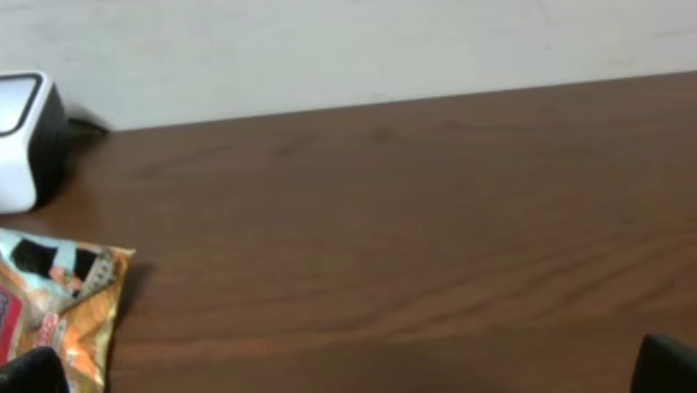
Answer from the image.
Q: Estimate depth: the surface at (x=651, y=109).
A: Depth: 557 millimeters.
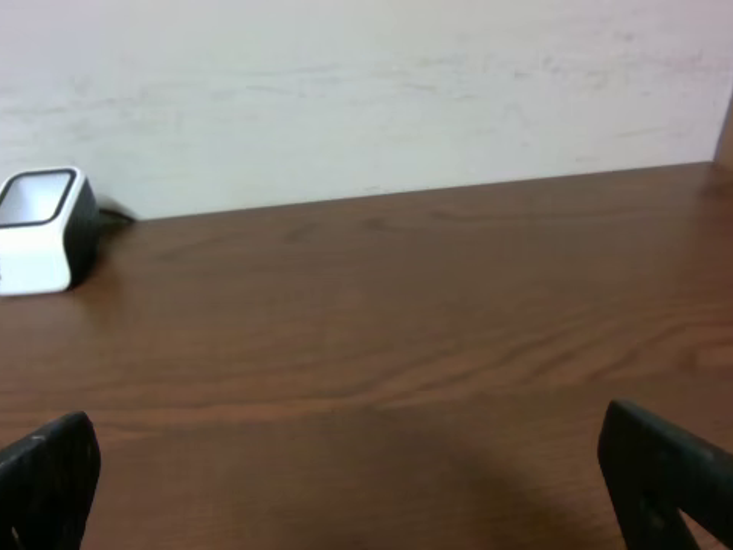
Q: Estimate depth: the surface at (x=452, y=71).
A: Depth: 562 millimeters.
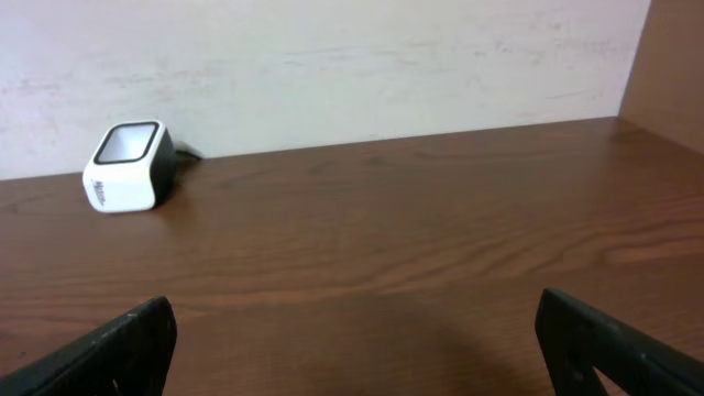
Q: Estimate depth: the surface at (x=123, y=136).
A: Depth: 493 millimeters.
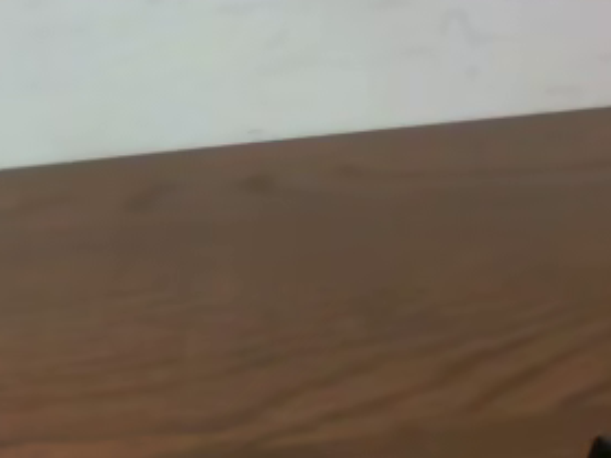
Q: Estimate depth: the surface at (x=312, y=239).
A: Depth: 475 millimeters.
